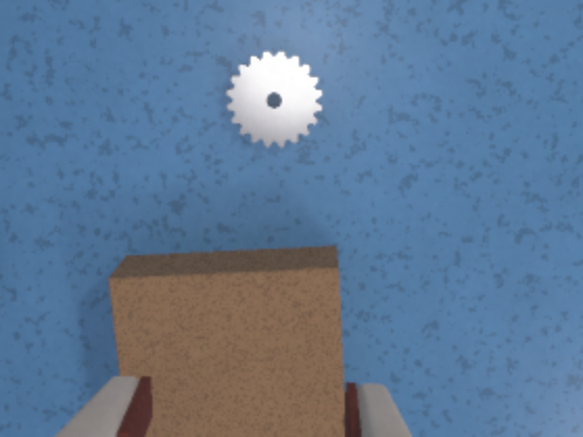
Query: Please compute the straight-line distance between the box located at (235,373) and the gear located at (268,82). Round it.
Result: I get 6 inches.
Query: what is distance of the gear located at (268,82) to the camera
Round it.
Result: It's 16 inches away.
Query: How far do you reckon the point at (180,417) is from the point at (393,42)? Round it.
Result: Around 9 inches.
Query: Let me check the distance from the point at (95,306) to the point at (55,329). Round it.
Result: About 1 inch.
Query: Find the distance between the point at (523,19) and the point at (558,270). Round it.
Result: That's roughly 6 inches.
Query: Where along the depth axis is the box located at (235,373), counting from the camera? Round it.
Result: Roughly 17 inches from the viewpoint.
